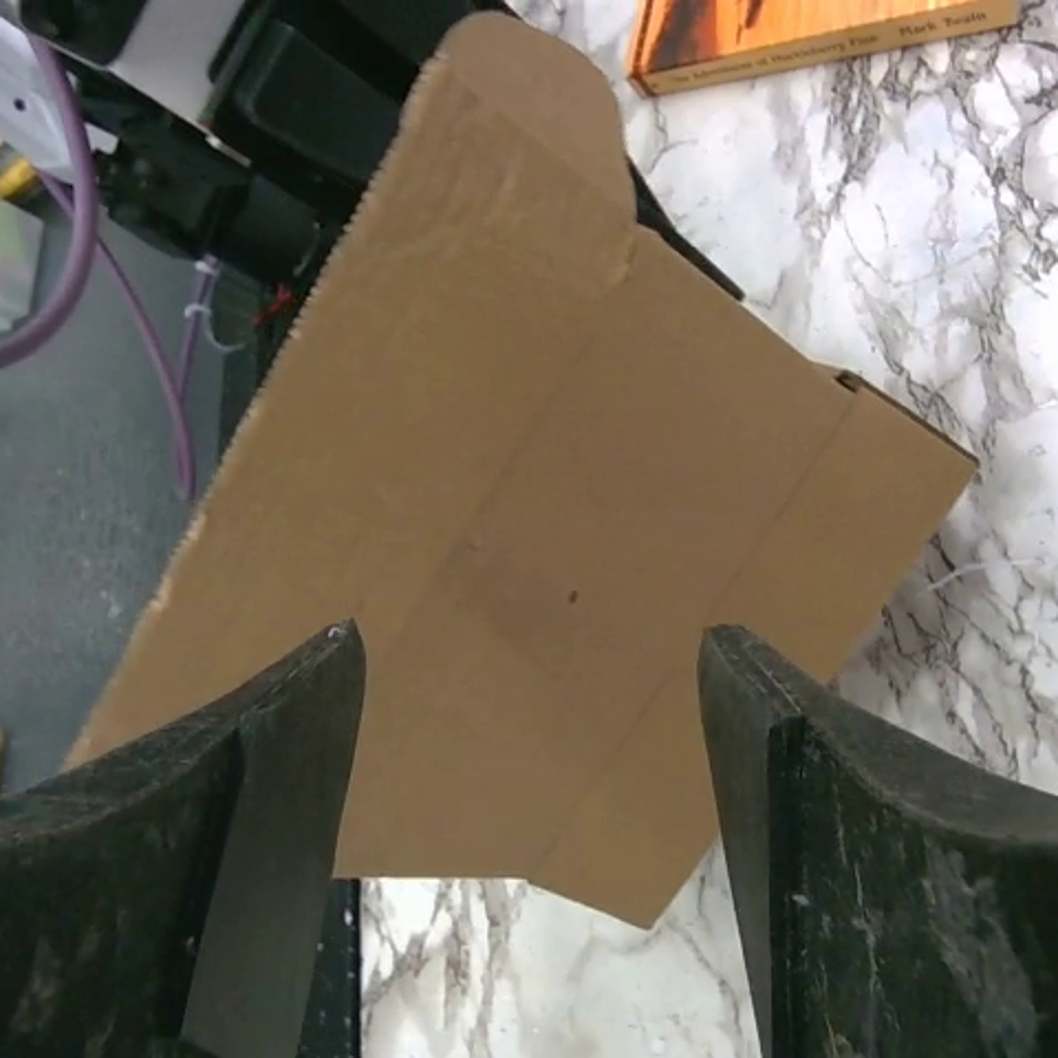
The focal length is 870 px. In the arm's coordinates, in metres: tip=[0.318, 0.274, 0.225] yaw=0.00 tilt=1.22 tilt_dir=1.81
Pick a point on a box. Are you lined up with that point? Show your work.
Box: pixel (691, 42)
Where the gripper would land if it went straight down: (852, 709)
Gap right in the image ~ -0.039 m
Gap up in the image ~ 0.307 m
Image right, in the arm's axes = (cos(yaw), sin(yaw)) = (cos(0.00), sin(0.00)) = (1.000, 0.000)
Image up, in the arm's axes = (-sin(yaw), cos(yaw)) = (0.000, 1.000)
Move = gap right * image right + gap up * image up = -0.039 * (1.000, 0.000) + 0.307 * (0.000, 1.000) = (-0.039, 0.307) m
Goal = tip + move = (0.318, 0.274) + (-0.039, 0.307) = (0.279, 0.581) m
Distance to move = sqrt((-0.039)**2 + 0.307**2) = 0.309 m
Lined up (within 0.02 m)? 0.309 >= 0.02, so no
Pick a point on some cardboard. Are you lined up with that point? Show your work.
Cardboard: pixel (525, 452)
Where the gripper would land if it went straight down: (852, 709)
Gap right in the image ~ -0.012 m
Gap up in the image ~ 0.041 m
Image right, in the arm's axes = (cos(yaw), sin(yaw)) = (cos(0.00), sin(0.00)) = (1.000, 0.000)
Image up, in the arm's axes = (-sin(yaw), cos(yaw)) = (0.000, 1.000)
Move = gap right * image right + gap up * image up = -0.012 * (1.000, 0.000) + 0.041 * (0.000, 1.000) = (-0.012, 0.041) m
Goal = tip + move = (0.318, 0.274) + (-0.012, 0.041) = (0.306, 0.315) m
Distance to move = sqrt((-0.012)**2 + 0.041**2) = 0.043 m
Lined up (within 0.02 m)? 0.043 >= 0.02, so no
